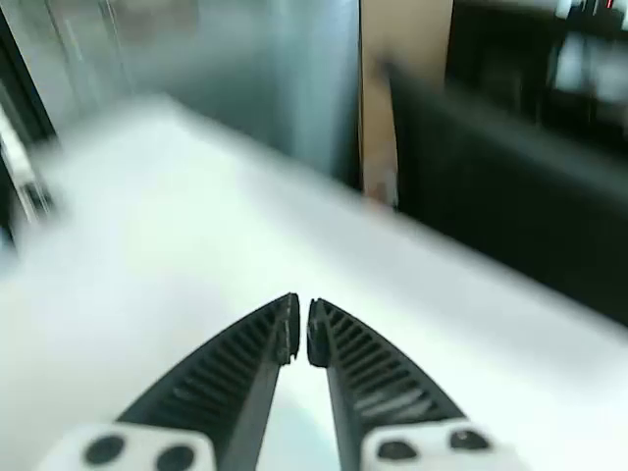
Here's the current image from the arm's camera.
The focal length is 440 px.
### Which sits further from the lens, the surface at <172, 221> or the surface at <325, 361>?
The surface at <172, 221>

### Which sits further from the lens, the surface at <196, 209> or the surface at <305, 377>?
The surface at <196, 209>

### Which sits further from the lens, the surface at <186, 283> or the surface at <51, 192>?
The surface at <51, 192>

